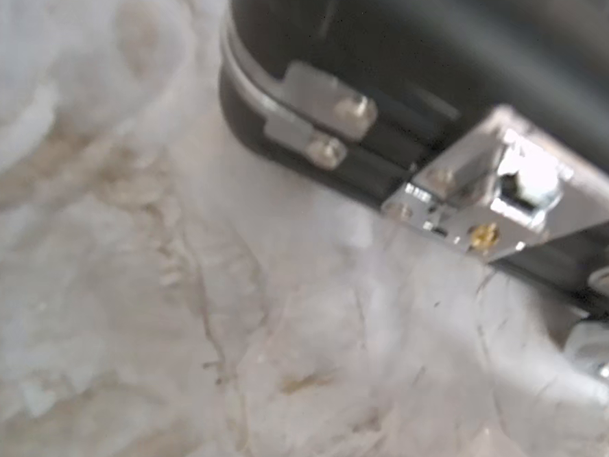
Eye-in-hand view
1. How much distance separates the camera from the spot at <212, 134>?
Maybe 4.3 inches.
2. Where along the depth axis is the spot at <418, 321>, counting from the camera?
Around 4.2 inches.
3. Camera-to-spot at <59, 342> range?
Approximately 3.7 inches.
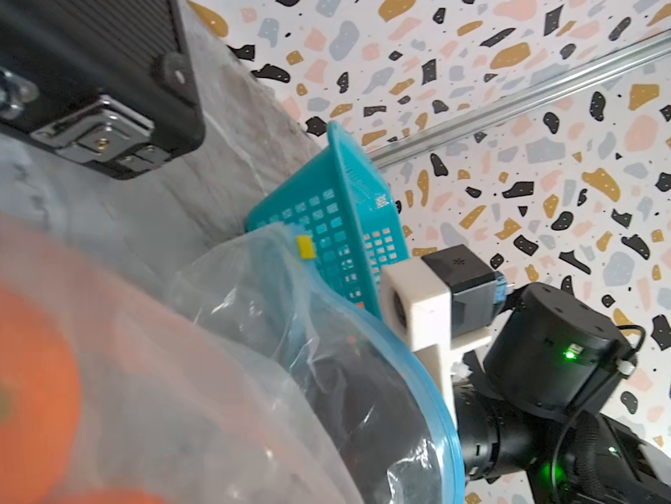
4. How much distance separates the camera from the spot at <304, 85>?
Maybe 24.3 inches.
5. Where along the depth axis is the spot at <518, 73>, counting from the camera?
Around 27.9 inches.
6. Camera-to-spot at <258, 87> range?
Approximately 20.1 inches.
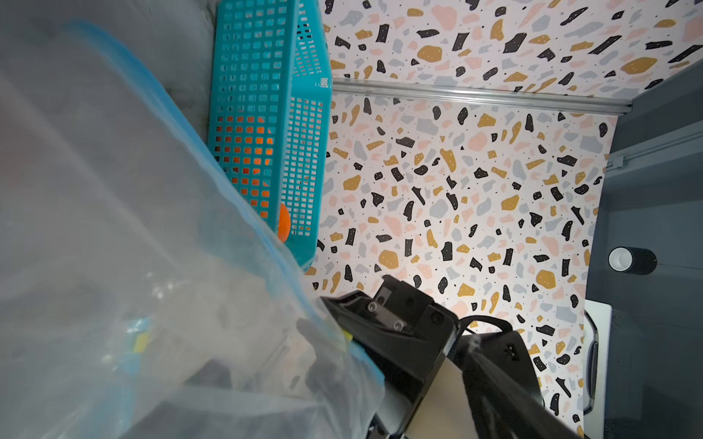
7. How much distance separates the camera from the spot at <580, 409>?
Maybe 28.0 inches.
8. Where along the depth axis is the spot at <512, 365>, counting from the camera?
Around 7.6 inches.
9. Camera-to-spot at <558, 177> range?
Approximately 28.6 inches.
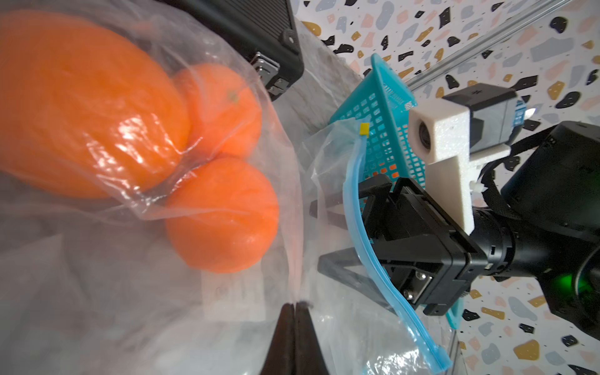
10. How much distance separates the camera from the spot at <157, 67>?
Maybe 3.9 inches.
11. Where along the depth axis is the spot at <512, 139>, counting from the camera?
Around 4.8 inches.
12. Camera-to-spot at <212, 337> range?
Approximately 5.9 inches.
